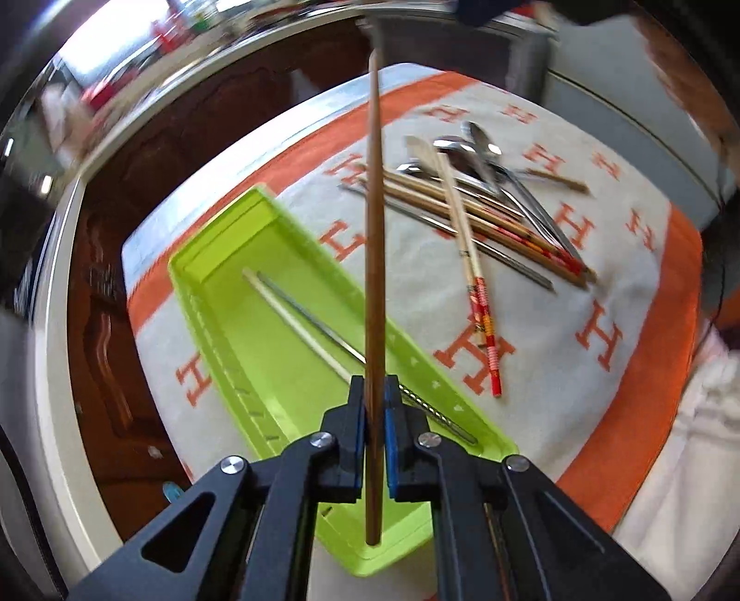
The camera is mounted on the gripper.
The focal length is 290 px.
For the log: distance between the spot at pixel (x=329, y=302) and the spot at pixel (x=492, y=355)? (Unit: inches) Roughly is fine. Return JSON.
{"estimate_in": 5}
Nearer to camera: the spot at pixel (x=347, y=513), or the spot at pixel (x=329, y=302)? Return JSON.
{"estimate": "spot at pixel (x=347, y=513)"}
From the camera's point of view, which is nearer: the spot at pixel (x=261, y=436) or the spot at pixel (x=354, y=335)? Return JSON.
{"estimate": "spot at pixel (x=261, y=436)"}
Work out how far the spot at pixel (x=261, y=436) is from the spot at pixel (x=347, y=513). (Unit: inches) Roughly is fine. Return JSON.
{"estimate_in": 3}
